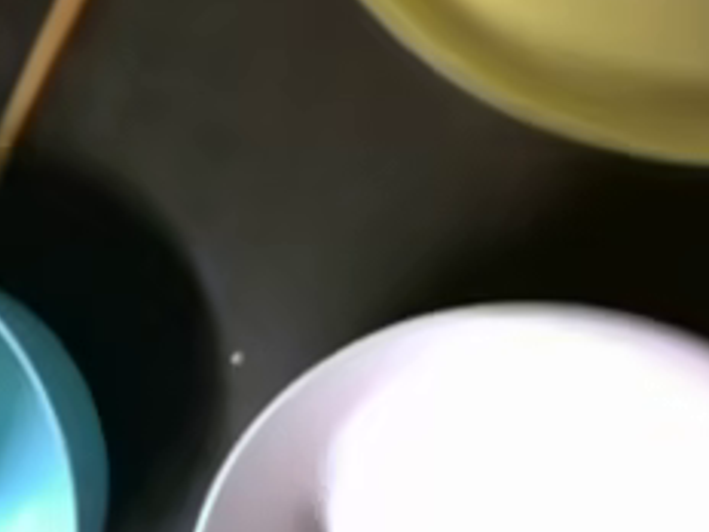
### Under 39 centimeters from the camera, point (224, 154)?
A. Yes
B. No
A. Yes

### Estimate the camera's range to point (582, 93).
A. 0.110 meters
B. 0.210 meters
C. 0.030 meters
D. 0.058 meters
B. 0.210 meters

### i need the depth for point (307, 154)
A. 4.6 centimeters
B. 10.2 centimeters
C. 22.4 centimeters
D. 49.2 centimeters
C. 22.4 centimeters

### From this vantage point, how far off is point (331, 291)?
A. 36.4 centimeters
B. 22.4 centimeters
B. 22.4 centimeters

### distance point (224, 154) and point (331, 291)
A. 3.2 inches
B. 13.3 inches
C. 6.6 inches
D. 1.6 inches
D. 1.6 inches

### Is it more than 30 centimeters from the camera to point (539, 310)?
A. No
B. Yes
A. No

